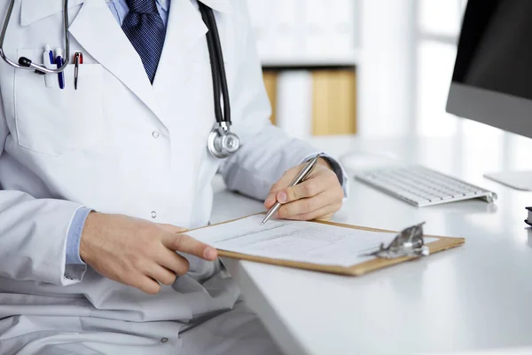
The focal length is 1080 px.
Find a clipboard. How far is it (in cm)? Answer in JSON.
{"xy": [344, 269], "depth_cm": 134.1}
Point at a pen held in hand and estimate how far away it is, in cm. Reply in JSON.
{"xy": [293, 184], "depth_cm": 163.6}
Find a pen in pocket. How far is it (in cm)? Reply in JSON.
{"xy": [49, 65], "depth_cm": 160.1}
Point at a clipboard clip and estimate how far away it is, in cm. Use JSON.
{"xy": [404, 244], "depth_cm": 140.5}
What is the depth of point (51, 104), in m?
1.61
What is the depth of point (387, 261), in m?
1.37
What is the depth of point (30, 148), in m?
1.59
